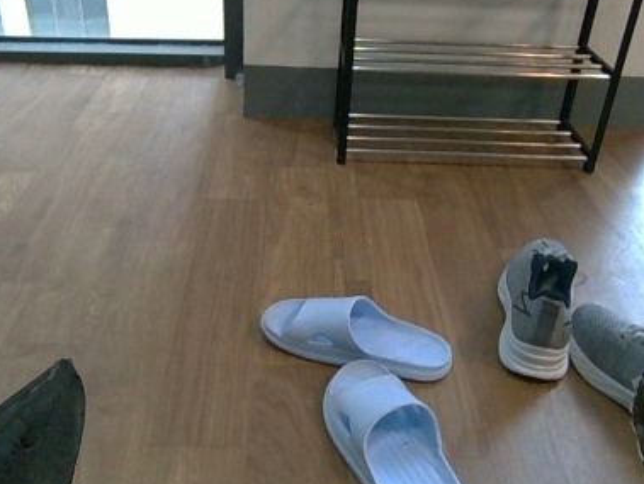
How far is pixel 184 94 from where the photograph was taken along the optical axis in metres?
1.602

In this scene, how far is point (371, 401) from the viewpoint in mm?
716

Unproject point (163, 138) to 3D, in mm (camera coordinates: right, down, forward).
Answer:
(-327, -214, 1387)

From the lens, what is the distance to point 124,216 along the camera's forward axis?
3.664ft

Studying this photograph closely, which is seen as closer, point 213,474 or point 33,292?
point 213,474

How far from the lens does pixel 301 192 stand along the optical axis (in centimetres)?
120.5

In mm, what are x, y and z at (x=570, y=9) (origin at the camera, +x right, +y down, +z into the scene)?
(499, -471, 1388)

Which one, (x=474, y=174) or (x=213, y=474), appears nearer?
(x=213, y=474)

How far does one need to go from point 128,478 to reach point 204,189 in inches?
24.50

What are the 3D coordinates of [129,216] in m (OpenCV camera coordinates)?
(-0.321, -0.043, 1.117)

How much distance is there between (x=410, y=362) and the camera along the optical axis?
2.642ft

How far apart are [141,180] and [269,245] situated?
12.71 inches

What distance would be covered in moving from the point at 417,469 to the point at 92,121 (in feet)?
3.551

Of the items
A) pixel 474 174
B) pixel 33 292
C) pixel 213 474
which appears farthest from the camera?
pixel 474 174

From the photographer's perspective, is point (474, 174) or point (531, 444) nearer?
point (531, 444)

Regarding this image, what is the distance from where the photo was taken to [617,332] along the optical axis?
82.1cm

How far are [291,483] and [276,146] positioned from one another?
80.6 centimetres

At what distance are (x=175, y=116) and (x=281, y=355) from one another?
32.12 inches

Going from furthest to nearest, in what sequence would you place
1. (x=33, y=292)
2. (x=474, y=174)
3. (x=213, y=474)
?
(x=474, y=174), (x=33, y=292), (x=213, y=474)

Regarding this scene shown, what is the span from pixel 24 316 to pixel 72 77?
98.9cm

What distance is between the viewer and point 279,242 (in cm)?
106.4

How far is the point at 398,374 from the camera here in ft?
2.639

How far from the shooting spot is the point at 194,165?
128.5cm
